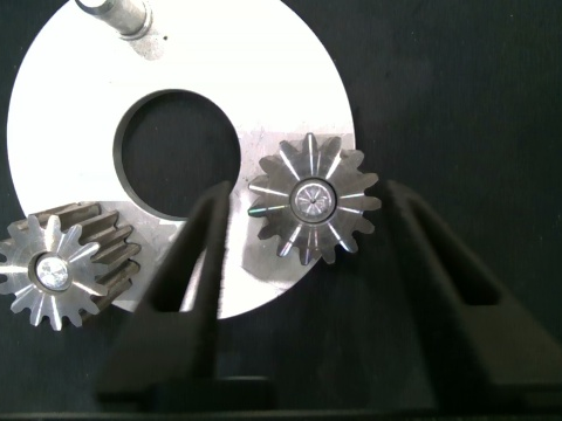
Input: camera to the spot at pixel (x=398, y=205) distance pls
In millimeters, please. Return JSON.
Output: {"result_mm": 109}
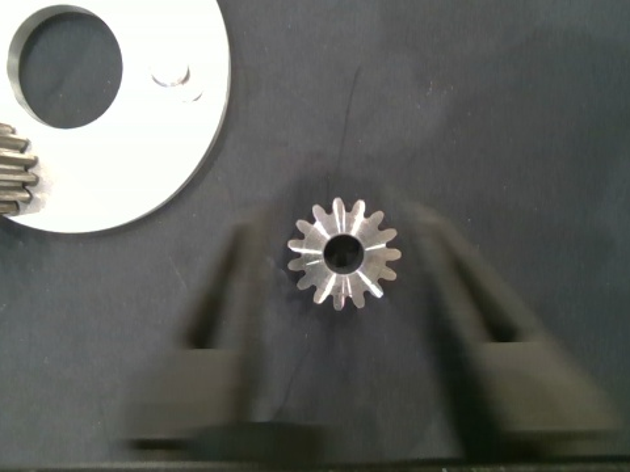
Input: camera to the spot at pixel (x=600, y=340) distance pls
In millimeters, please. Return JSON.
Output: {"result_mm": 183}
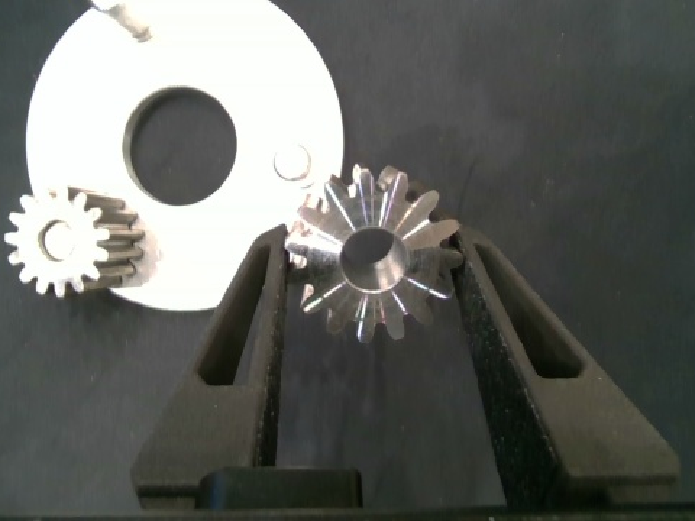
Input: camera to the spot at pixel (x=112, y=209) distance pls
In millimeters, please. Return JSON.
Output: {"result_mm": 184}
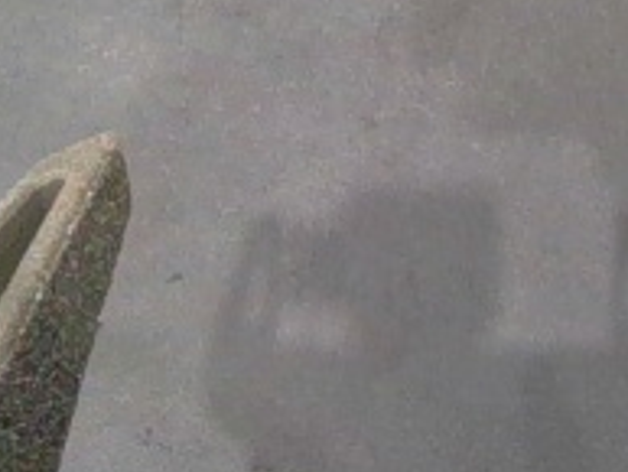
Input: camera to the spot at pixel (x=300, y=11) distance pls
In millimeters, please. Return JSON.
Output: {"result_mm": 298}
